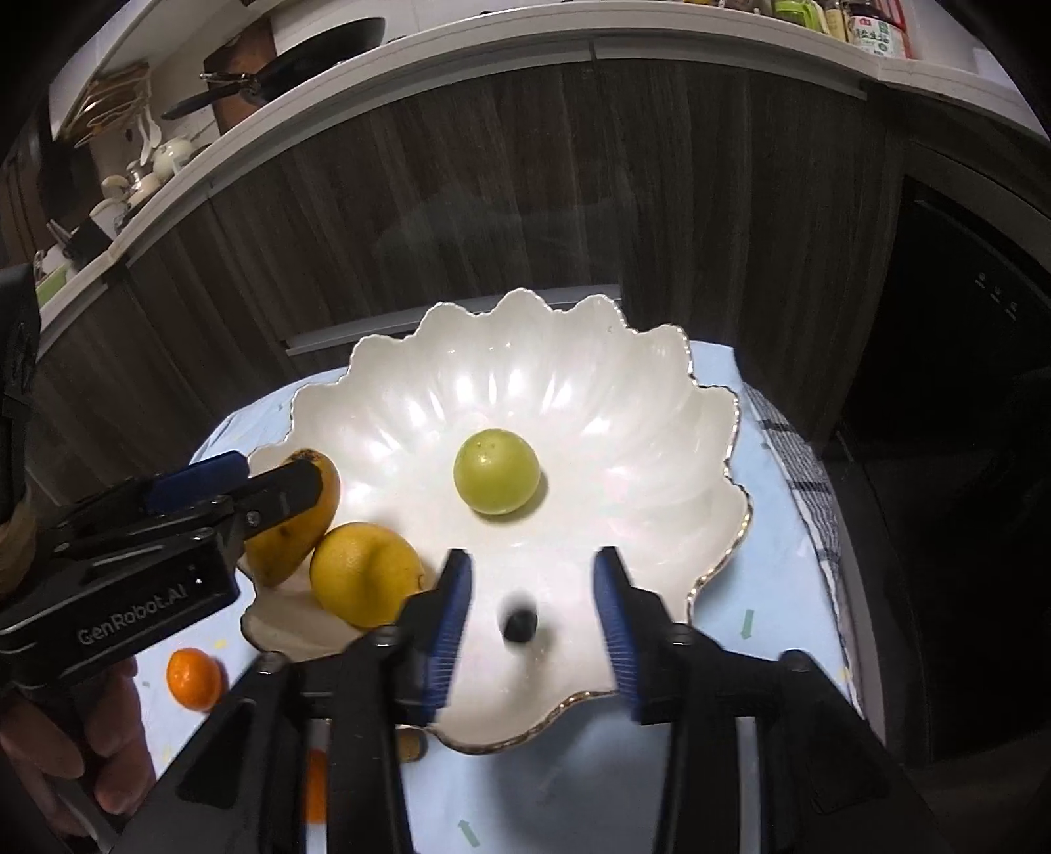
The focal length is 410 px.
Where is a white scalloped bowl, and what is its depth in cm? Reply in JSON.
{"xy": [630, 395], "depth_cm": 24.2}
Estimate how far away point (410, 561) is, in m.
0.18
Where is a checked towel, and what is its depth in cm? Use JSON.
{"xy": [808, 487], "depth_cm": 21.3}
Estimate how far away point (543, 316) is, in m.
0.28
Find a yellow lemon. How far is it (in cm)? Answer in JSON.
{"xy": [364, 571], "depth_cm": 16.9}
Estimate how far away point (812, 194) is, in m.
0.34
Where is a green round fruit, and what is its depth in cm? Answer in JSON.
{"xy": [498, 470], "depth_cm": 21.0}
